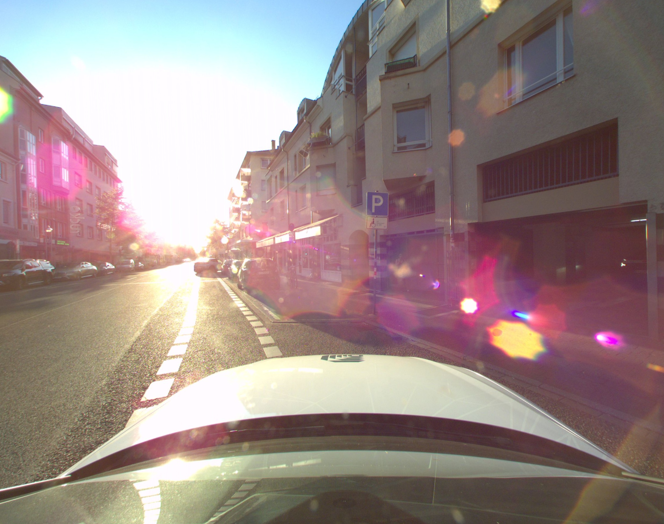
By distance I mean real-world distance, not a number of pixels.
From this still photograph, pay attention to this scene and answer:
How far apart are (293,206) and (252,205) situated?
1899 centimetres

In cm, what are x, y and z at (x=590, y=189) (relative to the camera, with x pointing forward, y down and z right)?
(483, -139, 500)

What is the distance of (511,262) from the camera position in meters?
10.8

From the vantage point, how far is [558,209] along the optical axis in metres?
5.32

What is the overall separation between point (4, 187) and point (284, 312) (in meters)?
28.3

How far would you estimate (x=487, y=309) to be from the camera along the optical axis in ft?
21.7

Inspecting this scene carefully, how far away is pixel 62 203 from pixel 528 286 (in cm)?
4221

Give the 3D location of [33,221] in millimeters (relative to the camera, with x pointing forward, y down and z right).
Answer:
(23373, -3549, -26153)

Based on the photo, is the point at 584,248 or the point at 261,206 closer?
the point at 584,248

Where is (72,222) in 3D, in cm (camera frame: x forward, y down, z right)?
(3051, -456, -2982)

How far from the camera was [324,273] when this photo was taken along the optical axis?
1616cm

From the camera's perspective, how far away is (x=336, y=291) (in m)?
11.2

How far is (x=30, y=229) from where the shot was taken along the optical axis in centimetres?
2298

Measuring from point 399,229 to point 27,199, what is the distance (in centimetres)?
3363

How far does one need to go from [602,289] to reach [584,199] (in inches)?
253

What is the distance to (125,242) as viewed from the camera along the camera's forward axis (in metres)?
31.9

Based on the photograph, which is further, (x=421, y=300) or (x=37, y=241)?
(x=37, y=241)

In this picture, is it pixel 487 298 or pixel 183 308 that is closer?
pixel 487 298

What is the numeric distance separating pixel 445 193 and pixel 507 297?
3575 millimetres

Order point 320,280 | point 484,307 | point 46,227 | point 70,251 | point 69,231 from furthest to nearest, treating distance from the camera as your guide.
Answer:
point 69,231, point 70,251, point 46,227, point 320,280, point 484,307

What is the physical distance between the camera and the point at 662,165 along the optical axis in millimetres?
3948

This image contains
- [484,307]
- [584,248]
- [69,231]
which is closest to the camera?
[484,307]

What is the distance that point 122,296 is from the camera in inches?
432
